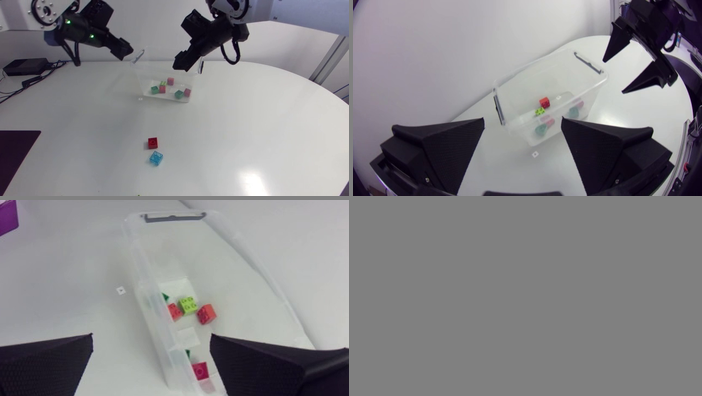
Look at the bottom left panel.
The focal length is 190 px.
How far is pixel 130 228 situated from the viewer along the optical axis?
25.6 centimetres

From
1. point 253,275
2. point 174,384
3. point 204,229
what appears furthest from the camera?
point 204,229

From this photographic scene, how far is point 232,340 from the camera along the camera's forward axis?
87mm

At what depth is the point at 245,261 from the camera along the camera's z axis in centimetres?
29.2

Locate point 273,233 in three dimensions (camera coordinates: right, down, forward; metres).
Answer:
(0.273, -0.170, 0.454)

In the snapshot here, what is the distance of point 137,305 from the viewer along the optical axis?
1.274 ft

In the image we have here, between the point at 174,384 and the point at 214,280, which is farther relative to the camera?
the point at 214,280

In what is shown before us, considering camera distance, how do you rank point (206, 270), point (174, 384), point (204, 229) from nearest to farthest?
point (174, 384)
point (204, 229)
point (206, 270)

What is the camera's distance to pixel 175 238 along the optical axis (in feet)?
1.137

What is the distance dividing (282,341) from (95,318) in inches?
12.99

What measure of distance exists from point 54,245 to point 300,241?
0.634 meters

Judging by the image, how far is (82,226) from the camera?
0.474m

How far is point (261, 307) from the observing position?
0.281 m

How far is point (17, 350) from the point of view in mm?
46

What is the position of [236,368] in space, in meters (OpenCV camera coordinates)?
(0.028, 0.032, 0.079)

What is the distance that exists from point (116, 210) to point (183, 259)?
12.44 inches

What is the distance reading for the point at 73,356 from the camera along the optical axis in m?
0.075

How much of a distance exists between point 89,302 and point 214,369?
28.4 centimetres

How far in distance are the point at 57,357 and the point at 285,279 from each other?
56.3 centimetres

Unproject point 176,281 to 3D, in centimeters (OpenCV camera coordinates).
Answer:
(0.4, -3.8, 44.6)

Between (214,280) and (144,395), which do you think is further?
(214,280)

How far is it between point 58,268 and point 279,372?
46.1 centimetres
